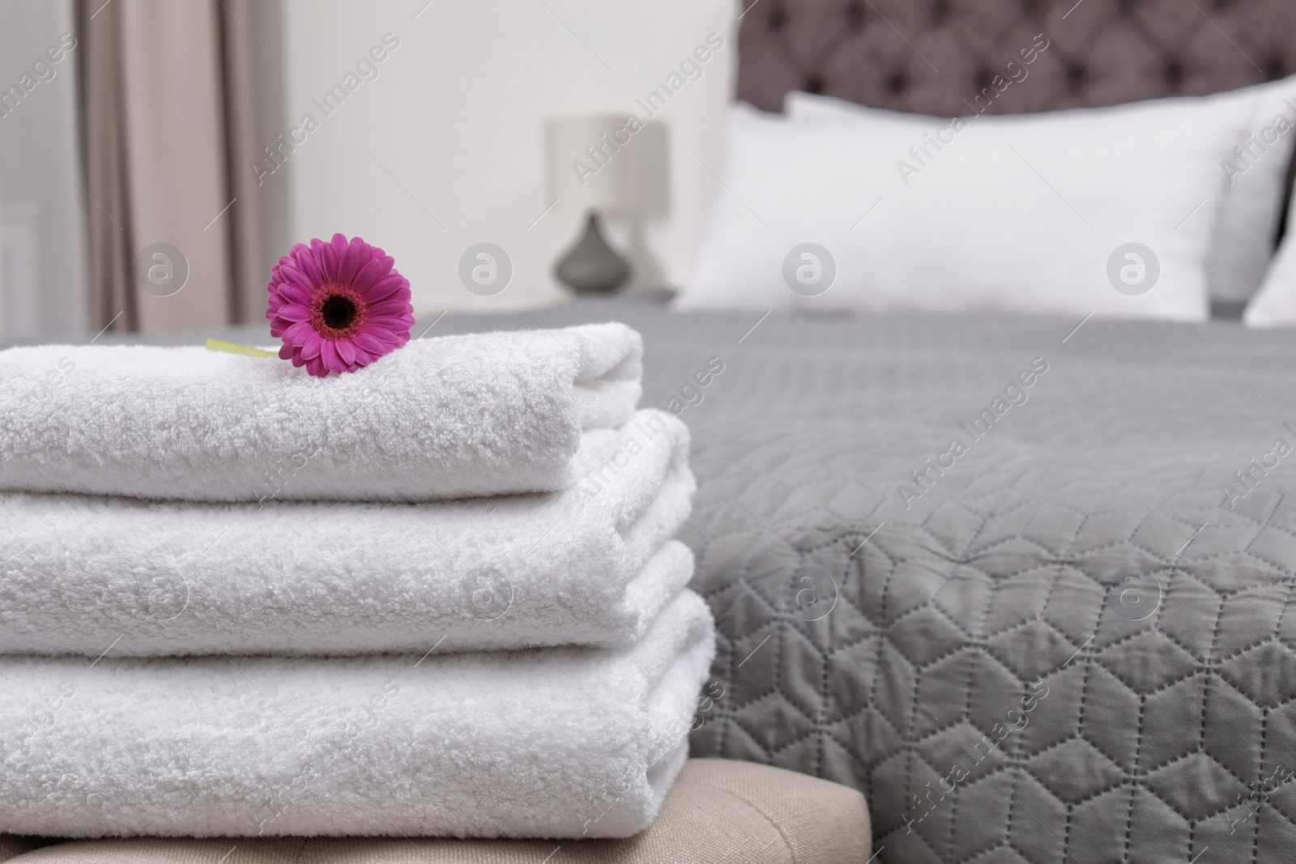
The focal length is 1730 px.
> Say how far the pink gerbera flower seen at (x=337, y=304) is from the white pillow seen at (x=972, y=210).
1.2 metres
> how far point (x=88, y=477) from point (x=361, y=140)
2.0 metres
> Does point (x=88, y=477) lie beyond 2 metres of the camera? Answer yes or no.
no
> The pink gerbera flower vs the white pillow seen at (x=972, y=210), which is nearer the lens?
the pink gerbera flower
> Depth-wise, point (x=361, y=140) or point (x=1165, y=599): which comes first?
point (x=1165, y=599)
